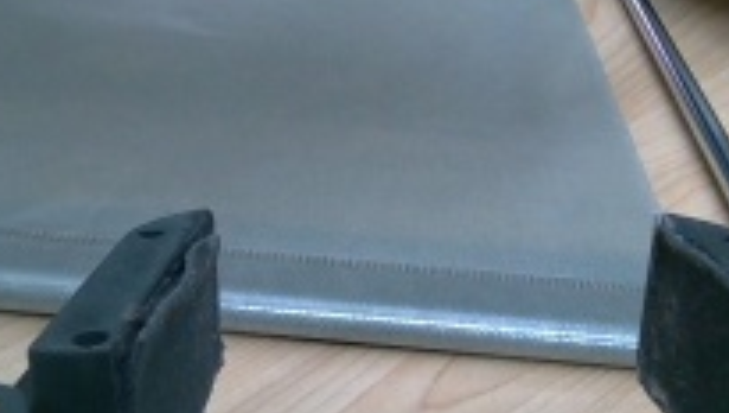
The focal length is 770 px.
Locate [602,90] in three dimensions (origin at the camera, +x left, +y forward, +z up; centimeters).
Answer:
(-9.3, 30.4, 4.5)

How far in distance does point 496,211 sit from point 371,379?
0.08 m

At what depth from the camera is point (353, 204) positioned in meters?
0.23

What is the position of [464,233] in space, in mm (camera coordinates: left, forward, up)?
(-29, 227, -8)

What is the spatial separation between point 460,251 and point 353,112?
80 millimetres

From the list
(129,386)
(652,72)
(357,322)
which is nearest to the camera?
(129,386)

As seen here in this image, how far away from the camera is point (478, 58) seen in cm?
31.7

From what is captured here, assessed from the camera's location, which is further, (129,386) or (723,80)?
(723,80)

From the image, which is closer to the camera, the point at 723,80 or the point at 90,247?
the point at 90,247

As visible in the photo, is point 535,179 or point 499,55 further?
point 499,55

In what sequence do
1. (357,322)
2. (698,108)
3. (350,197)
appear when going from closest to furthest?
(357,322) → (350,197) → (698,108)

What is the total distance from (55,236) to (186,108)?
76 mm

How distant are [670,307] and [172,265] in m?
0.06

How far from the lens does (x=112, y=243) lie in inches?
8.32

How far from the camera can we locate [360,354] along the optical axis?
7.40 inches

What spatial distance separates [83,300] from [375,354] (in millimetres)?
118

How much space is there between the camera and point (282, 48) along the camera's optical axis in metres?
0.31

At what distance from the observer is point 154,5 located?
0.34 metres

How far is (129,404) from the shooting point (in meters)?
0.07

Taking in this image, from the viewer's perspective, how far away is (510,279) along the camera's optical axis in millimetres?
212

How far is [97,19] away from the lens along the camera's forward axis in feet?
1.05

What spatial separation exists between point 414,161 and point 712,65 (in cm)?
15.9

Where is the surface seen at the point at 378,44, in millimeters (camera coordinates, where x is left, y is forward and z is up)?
(-6, 322, 67)
